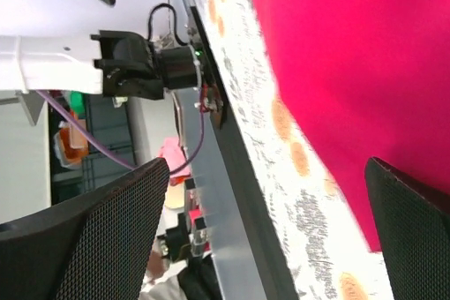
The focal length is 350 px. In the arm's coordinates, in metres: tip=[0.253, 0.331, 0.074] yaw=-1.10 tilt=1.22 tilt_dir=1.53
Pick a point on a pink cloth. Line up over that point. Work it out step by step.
Pink cloth: at (405, 14)
Going straight down, the gripper lands at: (357, 145)
Gap right in the image ≈ 0.021 m
Gap up in the image ≈ 0.062 m
Image right, in the arm's axes = (cos(yaw), sin(yaw)) = (cos(-1.10), sin(-1.10)) = (0.454, -0.891)
Image up, in the arm's axes = (-sin(yaw), cos(yaw)) = (0.891, 0.454)
Move = gap right × image right + gap up × image up = 0.021 × (0.454, -0.891) + 0.062 × (0.891, 0.454) = (0.065, 0.009) m
Target = tip + move = (0.253, 0.331) + (0.065, 0.009) = (0.318, 0.340) m
Length of the move = √(0.065² + 0.009²) = 0.066 m
Lined up before the move (within 0.02 m)? 0.066 ≥ 0.02, so no
